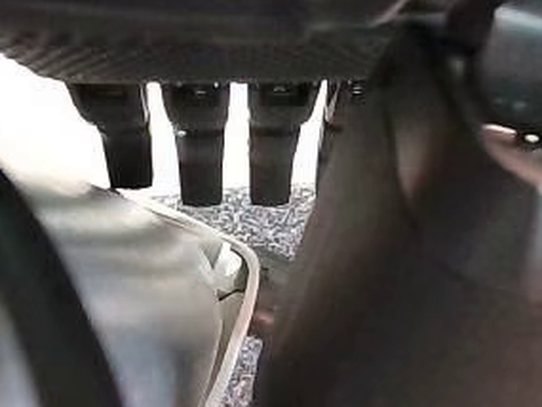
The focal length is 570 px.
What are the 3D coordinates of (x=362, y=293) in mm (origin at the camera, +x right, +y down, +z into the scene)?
(10, 10, 64)

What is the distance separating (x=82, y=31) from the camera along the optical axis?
68 mm

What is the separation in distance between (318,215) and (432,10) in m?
0.03

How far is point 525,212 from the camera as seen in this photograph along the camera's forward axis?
0.174 ft

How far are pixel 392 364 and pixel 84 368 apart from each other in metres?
0.04

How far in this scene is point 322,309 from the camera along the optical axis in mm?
70

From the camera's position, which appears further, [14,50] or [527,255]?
[14,50]

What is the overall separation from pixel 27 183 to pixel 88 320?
3.2cm

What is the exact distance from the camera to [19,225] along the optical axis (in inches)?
2.91

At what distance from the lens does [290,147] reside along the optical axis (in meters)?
0.17

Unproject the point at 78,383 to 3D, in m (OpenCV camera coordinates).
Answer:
(-0.025, 0.024, 0.074)

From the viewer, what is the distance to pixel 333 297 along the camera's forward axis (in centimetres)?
6.8

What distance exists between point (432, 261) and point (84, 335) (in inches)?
1.87

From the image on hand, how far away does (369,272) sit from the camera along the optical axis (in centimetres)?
6.3

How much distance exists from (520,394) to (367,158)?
3.0 centimetres

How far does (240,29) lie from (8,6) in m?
0.03

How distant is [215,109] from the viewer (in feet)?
0.50

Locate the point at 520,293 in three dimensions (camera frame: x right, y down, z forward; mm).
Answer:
(24, 9, 56)

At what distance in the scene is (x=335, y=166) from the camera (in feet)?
0.24
